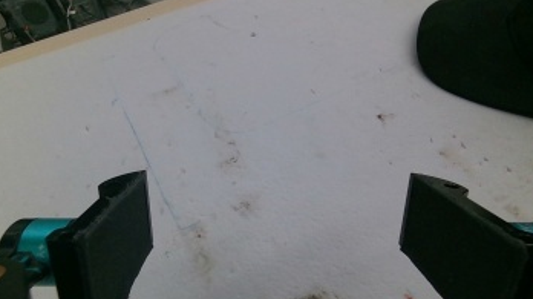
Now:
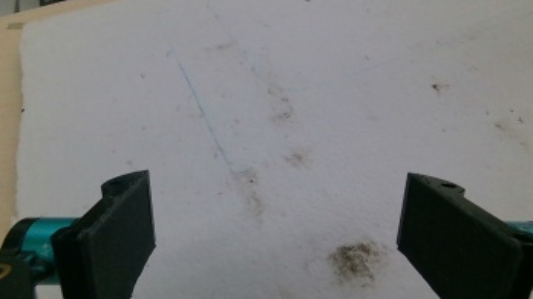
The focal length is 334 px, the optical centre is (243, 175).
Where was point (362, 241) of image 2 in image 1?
[313, 292]
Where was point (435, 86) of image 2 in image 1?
[380, 116]
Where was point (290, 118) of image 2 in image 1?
[237, 163]
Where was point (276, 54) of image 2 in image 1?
[223, 94]
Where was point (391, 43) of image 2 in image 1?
[336, 74]
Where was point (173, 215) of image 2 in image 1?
hidden
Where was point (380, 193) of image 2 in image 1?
[330, 237]
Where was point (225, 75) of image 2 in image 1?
[172, 121]
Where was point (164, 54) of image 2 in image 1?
[110, 103]
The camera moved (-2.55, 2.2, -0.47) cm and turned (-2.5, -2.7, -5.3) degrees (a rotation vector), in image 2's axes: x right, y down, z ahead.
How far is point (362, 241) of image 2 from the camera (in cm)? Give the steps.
Match in image 1: (313, 292)
Lens distortion: small
Without the rotation = (313, 292) rotated by (2.5, 2.7, 5.3) degrees = (318, 284)
Shift in x = 318 - 362 = -44 px
Pixels from centre = 318 - 243 = 75 px
Depth = (focal length · move right - pixels from centre · move ahead) / shift = (334 · (-2.55) - 75 · (-0.47)) / (-44) = (-851.7 - (-35.25)) / (-44) = -816.45 / (-44) = 18.6 cm
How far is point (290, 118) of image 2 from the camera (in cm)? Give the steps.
Match in image 1: (237, 163)
Lens distortion: small
Without the rotation = (237, 163) rotated by (2.5, 2.7, 5.3) degrees = (255, 149)
Shift in x = 255 - 290 = -35 px
Pixels from centre = 255 - 243 = 12 px
Depth = (focal length · move right - pixels from centre · move ahead) / shift = (334 · (-2.55) - 12 · (-0.47)) / (-35) = (-851.7 - (-5.64)) / (-35) = -846.06 / (-35) = 24.2 cm
